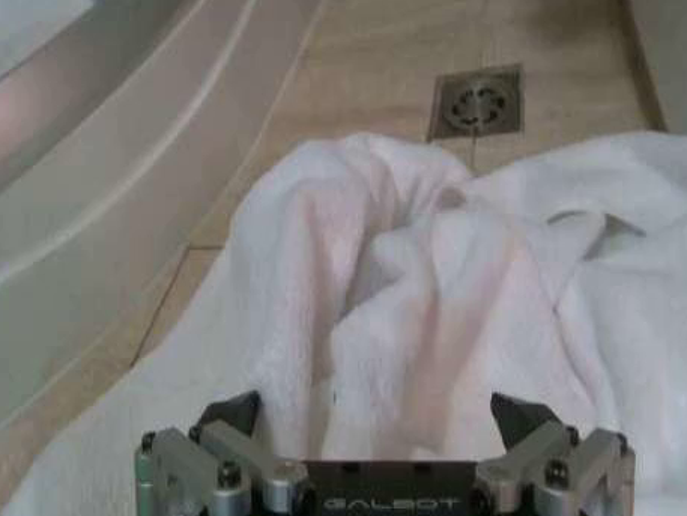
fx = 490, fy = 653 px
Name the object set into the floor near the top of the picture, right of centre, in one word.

Drain

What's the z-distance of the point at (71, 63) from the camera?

Roughly 0.441 metres.

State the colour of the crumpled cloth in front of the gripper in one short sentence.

The cloth is white.

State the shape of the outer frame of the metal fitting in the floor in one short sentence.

The outer frame is square.

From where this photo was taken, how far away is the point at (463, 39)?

Roughly 0.610 metres.

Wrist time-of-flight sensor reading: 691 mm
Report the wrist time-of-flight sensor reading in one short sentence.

The wrist time-of-flight sensor reads 691 mm.

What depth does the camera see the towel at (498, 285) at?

Roughly 0.335 metres.

